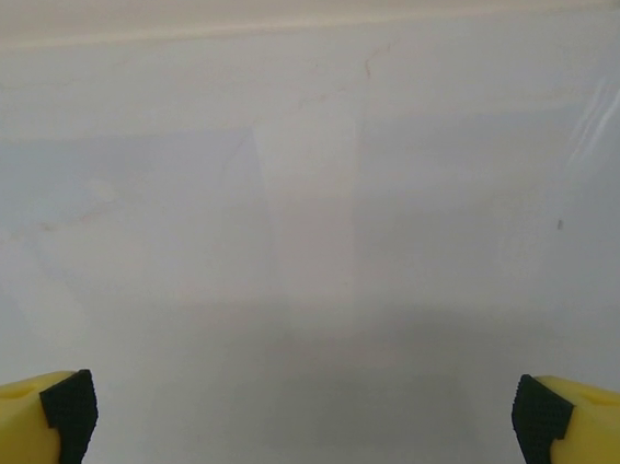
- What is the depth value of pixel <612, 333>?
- approximately 191 mm
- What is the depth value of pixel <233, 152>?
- approximately 286 mm
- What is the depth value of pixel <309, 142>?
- approximately 288 mm
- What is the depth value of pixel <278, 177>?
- approximately 268 mm
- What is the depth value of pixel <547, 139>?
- approximately 278 mm
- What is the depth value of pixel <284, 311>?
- approximately 206 mm
